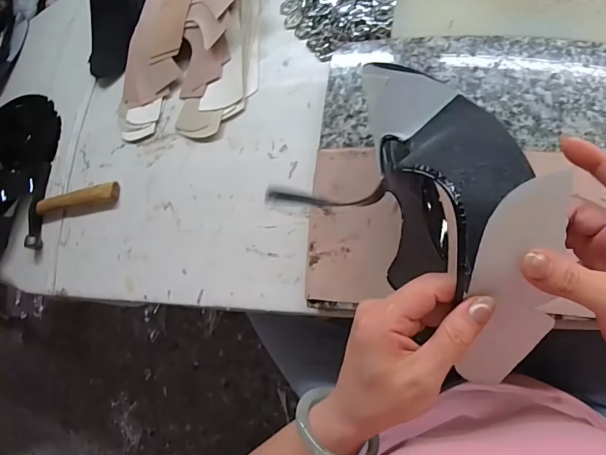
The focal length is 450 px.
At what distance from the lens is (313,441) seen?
0.28 meters

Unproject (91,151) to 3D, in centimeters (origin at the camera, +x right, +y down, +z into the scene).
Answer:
(-34.6, -12.8, 65.7)

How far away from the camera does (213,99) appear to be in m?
0.54

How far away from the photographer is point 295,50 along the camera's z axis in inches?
20.40

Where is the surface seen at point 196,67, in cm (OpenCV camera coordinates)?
(-15.2, -20.7, 55.8)

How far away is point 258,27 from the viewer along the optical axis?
549mm

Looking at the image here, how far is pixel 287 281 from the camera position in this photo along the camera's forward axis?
0.47m

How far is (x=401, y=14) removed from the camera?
0.45 metres

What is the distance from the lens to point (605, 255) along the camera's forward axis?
227 millimetres

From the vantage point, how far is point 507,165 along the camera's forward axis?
0.23 m

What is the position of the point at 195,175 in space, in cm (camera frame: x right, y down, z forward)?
(-13.6, -6.5, 54.5)

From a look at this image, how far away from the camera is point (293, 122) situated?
50.1 centimetres
